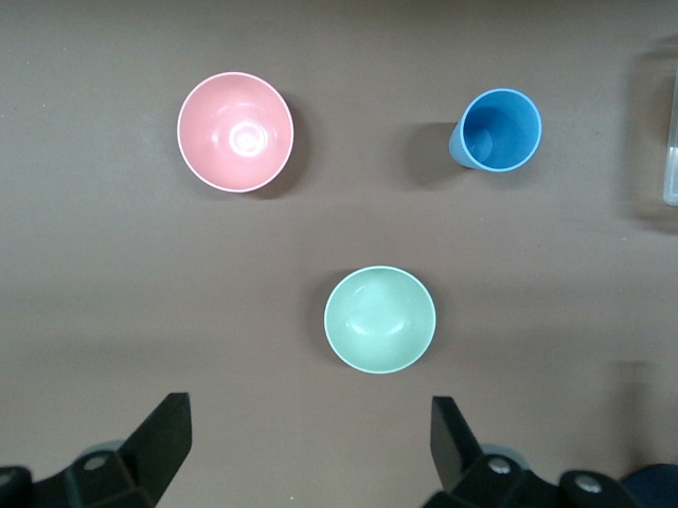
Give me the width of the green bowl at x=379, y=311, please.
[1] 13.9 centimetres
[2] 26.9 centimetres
1
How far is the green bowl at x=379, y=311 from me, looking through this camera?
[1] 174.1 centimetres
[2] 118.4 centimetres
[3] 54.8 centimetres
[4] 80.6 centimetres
3
